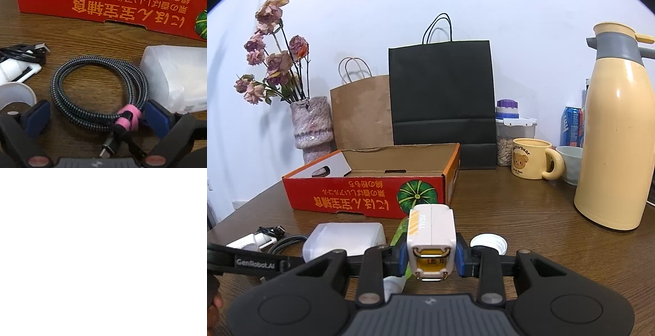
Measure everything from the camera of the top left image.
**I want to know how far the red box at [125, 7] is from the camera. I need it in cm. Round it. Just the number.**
25

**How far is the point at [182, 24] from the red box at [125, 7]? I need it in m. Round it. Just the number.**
0.08

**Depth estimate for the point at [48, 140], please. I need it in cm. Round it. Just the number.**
16

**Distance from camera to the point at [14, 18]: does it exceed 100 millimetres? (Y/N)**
Y

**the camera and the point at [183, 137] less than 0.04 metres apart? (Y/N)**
N

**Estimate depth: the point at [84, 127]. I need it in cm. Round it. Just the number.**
16

